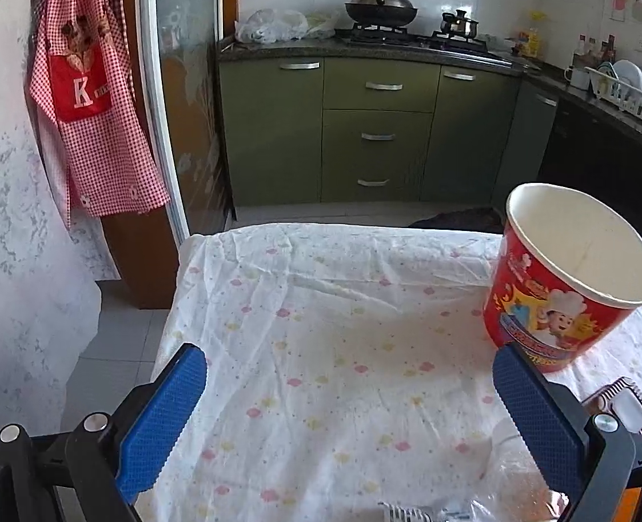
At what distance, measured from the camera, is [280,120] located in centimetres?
130.2

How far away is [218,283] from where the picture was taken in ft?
0.96

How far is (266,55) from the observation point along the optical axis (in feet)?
3.71

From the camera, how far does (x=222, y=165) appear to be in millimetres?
1450

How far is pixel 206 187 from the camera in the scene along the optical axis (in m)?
1.18

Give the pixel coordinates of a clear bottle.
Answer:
[514,467]

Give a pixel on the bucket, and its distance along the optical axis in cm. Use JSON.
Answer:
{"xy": [565, 293], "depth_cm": 17.5}

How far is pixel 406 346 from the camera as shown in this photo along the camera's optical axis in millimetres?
263

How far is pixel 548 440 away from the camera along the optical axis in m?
0.07

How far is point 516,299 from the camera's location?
21.7 cm

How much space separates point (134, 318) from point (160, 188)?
23.79 inches

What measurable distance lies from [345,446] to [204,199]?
1.09 m

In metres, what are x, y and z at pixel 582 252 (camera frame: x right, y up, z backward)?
(0.221, 0.005, -0.239)

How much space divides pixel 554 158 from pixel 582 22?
0.92 metres

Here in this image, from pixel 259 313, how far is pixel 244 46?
1295 millimetres

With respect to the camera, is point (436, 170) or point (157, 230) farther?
point (436, 170)

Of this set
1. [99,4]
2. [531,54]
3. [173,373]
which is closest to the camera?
[173,373]

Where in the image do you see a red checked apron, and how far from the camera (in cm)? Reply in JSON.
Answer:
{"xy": [90, 91], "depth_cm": 59.5}

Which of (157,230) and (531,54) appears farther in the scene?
(531,54)

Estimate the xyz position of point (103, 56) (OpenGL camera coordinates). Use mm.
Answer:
(-480, 433, -557)
